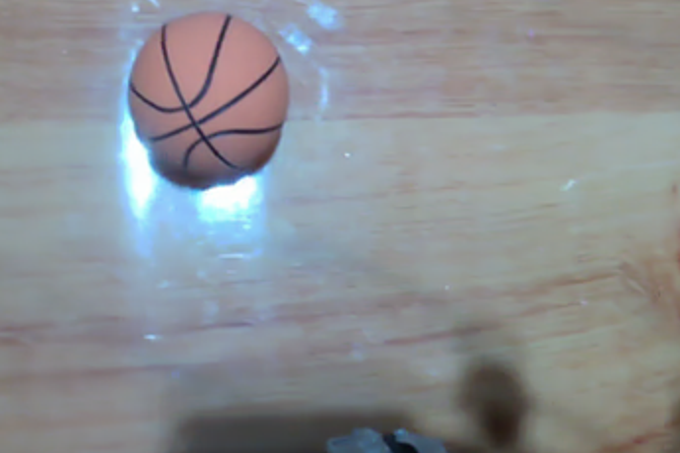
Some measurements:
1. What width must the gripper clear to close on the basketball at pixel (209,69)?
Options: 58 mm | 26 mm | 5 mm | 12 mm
58 mm
